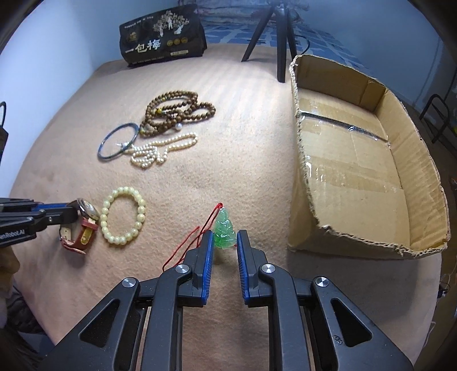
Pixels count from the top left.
**Question:** How much jaw opening does the green pendant seen at (224, 233) require?
**Answer:** Something like 1.4 centimetres.

**Question:** Please tell me the depth of the cardboard box seen at (368, 193) as seen from the camera.
**Answer:** It's 13.5 centimetres away.

**Question:** The green pendant seen at (224, 233): how long?
**Answer:** Approximately 3.1 centimetres.

